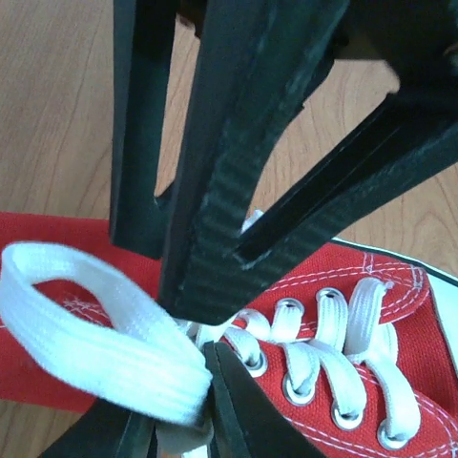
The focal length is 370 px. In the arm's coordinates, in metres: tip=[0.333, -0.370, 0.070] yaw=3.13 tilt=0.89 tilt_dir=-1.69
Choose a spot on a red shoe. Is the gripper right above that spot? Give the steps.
Red shoe: at (306, 343)
Spot straight below the gripper: (184, 365)
Gap right in the picture ≈ 0.041 m
Gap up in the picture ≈ 0.008 m
Picture right, in the arm's axes = (cos(yaw), sin(yaw)) = (cos(3.13), sin(3.13)) = (-1.000, 0.012)
Picture up, in the arm's axes = (-sin(yaw), cos(yaw)) = (-0.012, -1.000)
Move = gap right * picture right + gap up * picture up = 0.041 * (-1.000, 0.012) + 0.008 * (-0.012, -1.000) = (-0.041, -0.008) m
New position = tip + move = (0.333, -0.370) + (-0.041, -0.008) = (0.292, -0.378) m
Length of the move = sqrt((-0.041)^2 + (-0.008)^2) = 0.042 m
Lined up (within 0.02 m)? 0.042 >= 0.02, so no
